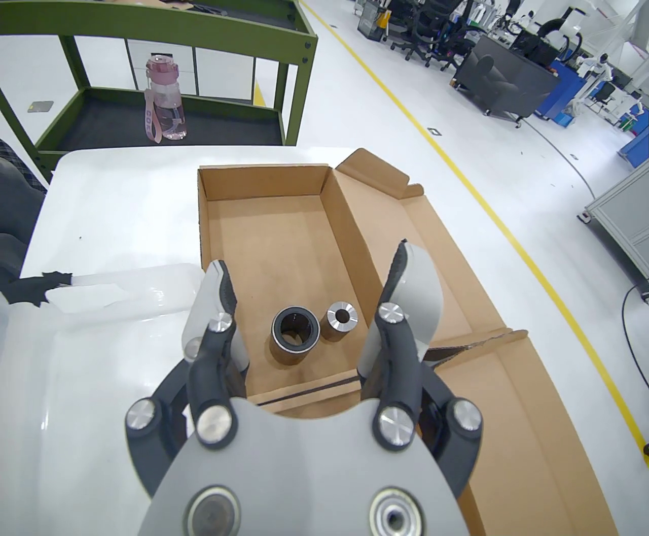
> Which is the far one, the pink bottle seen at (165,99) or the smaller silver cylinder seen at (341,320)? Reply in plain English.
The pink bottle is farther.
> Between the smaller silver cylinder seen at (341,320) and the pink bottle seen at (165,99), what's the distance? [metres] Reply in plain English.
About 0.8 m apart.
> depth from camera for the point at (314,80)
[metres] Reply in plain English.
The camera is 2.2 m from the point at (314,80).
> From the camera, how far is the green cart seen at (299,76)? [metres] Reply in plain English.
About 0.5 m from the camera.
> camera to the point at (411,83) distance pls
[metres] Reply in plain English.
It's 2.7 m away.
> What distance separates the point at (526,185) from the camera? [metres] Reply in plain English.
Somewhere near 2.1 m.
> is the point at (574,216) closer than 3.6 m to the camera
Yes.
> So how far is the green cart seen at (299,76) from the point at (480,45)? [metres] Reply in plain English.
About 3.7 m apart.
